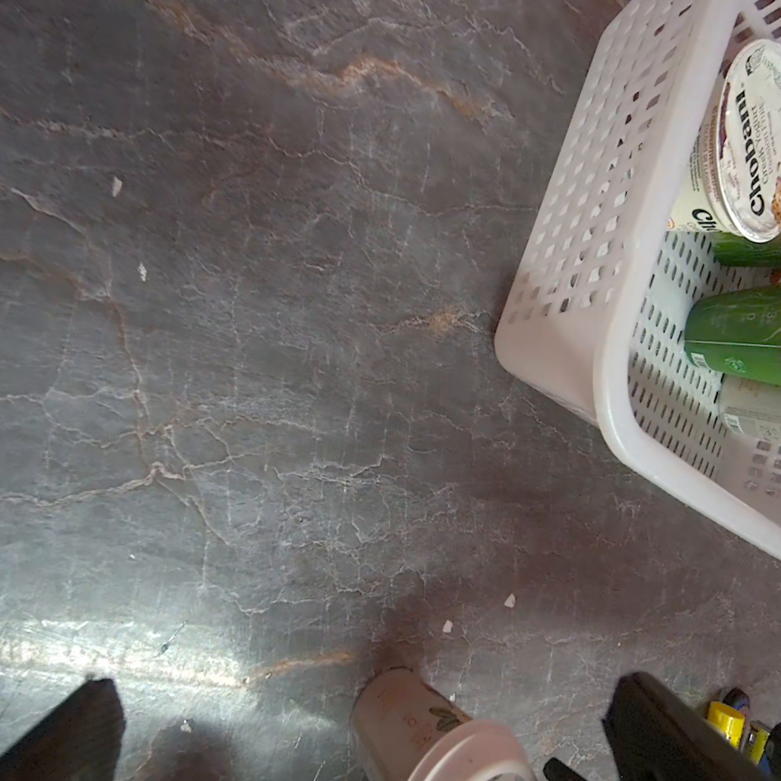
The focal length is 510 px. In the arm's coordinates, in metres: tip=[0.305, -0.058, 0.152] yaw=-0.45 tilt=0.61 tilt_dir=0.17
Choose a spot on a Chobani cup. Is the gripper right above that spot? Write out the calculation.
Chobani cup: pixel (445, 764)
Going straight down, the gripper lands at: (200, 497)
Offset right in the picture ≈ 0.080 m
Offset up in the picture ≈ -0.100 m
Picture right, in the arm's axes = (cos(yaw), sin(yaw)) = (cos(-0.45), sin(-0.45)) = (0.900, -0.435)
Picture up, in the arm's axes = (-sin(yaw), cos(yaw)) = (0.435, 0.900)
Move = offset right × picture right + offset up × picture up = 0.080 × (0.900, -0.435) + (-0.100) × (0.435, 0.900) = (0.029, -0.125) m
Target = tip + move = (0.305, -0.058) + (0.029, -0.125) = (0.334, -0.183) m
Length of the move = √(0.029² + (-0.125)²) = 0.128 m
Lined up (within 0.02 m)? 0.128 ≥ 0.02, so no
